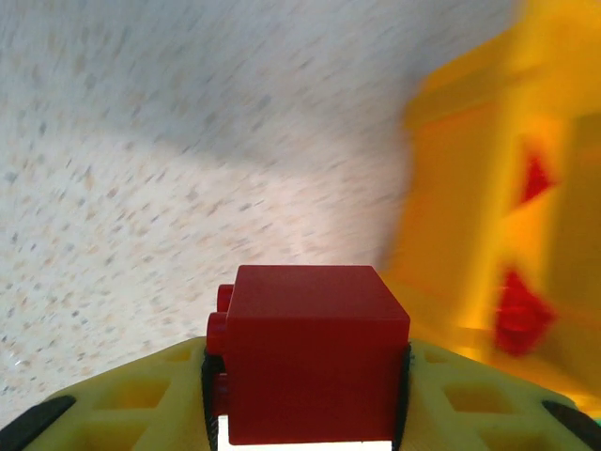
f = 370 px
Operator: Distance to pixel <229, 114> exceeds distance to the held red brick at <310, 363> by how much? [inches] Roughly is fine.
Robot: 4 in
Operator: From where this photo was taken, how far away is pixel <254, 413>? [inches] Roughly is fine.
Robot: 3 in
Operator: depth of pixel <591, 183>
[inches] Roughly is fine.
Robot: 8 in
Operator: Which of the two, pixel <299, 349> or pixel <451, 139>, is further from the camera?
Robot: pixel <451, 139>
